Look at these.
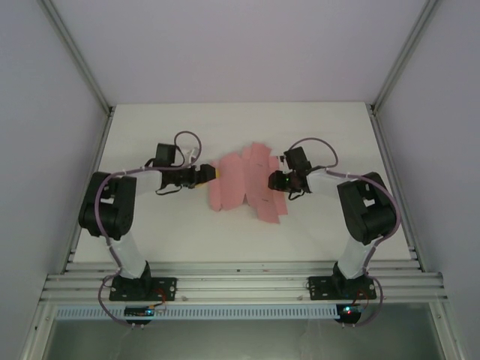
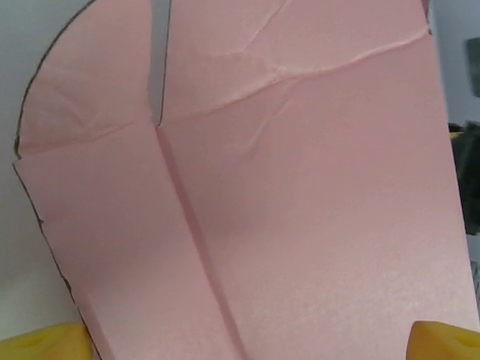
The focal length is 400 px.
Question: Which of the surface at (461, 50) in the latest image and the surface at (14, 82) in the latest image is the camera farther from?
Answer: From the camera's viewpoint, the farther of the surface at (461, 50) in the latest image and the surface at (14, 82) in the latest image is the surface at (461, 50) in the latest image.

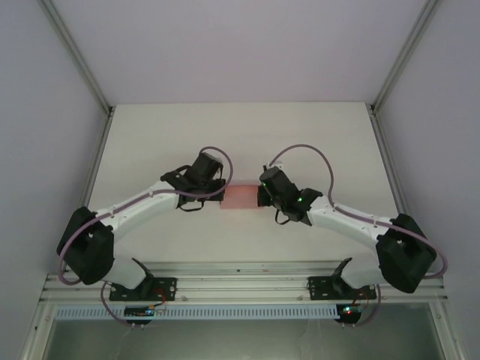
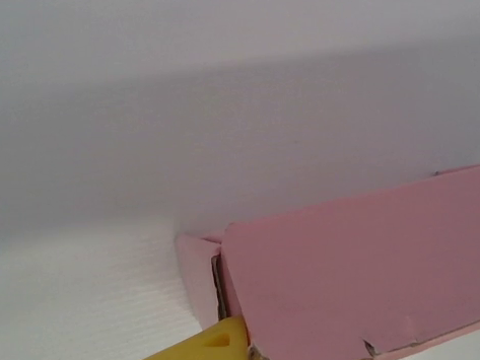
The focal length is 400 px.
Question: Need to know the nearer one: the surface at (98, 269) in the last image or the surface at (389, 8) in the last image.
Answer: Of the surface at (98, 269) in the last image and the surface at (389, 8) in the last image, the lower depth value goes to the surface at (98, 269) in the last image.

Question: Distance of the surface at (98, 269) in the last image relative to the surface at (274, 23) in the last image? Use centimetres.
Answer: The segment joining the surface at (274, 23) in the last image and the surface at (98, 269) in the last image has a length of 14.6 cm.

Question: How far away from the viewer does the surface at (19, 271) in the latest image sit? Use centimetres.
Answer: Measured from the camera, the surface at (19, 271) in the latest image is 16.7 cm away.

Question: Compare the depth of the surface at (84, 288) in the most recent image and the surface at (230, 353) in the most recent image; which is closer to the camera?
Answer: When the surface at (84, 288) in the most recent image and the surface at (230, 353) in the most recent image are compared by distance to the camera, the closer is the surface at (230, 353) in the most recent image.

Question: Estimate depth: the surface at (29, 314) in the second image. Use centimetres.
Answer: Along the camera's viewing axis, the surface at (29, 314) in the second image is 11.1 cm out.

